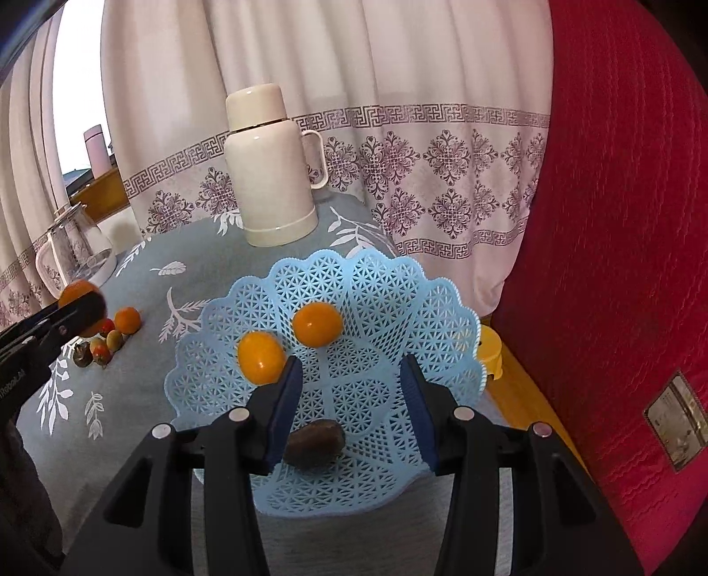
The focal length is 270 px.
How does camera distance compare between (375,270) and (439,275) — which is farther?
(439,275)

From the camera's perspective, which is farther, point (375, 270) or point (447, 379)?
point (375, 270)

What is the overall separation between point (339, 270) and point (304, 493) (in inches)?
7.37

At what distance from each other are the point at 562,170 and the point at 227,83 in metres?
0.987

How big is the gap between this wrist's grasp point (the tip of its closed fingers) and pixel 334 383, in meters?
0.079

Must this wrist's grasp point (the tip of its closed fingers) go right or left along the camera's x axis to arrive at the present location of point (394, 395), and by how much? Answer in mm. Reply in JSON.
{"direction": "right", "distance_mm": 30}

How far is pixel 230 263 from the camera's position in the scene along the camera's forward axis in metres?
0.371

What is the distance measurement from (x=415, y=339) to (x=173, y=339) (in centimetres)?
25.7

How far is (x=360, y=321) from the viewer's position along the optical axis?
0.240m

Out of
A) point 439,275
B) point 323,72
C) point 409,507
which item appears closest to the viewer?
point 409,507

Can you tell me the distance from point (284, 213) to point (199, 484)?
353mm

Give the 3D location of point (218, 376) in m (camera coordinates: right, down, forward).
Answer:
(-0.105, 0.067, 0.189)

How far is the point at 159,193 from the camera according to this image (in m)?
0.519

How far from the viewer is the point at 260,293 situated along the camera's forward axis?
24.2 cm

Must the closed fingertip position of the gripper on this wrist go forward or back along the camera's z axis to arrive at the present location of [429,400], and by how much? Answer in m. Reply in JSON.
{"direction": "back", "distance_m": 0.043}

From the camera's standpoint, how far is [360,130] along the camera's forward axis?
1.701 feet

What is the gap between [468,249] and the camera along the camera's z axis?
30.08 inches

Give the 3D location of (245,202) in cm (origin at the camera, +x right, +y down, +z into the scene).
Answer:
(-15.9, -13.4, 37.2)

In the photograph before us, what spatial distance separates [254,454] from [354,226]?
1.216 feet

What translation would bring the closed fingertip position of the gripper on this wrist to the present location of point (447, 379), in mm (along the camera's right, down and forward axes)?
(59, 18, 28)

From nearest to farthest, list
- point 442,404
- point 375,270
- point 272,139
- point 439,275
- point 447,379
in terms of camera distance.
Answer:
point 442,404 < point 447,379 < point 375,270 < point 272,139 < point 439,275

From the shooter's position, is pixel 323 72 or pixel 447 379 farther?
pixel 323 72

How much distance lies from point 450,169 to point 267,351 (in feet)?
2.115

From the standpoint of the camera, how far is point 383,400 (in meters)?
0.184

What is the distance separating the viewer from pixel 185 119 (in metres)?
0.443

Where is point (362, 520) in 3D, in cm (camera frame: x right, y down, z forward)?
(0.6, 12.7, 11.2)

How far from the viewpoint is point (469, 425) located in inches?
2.71
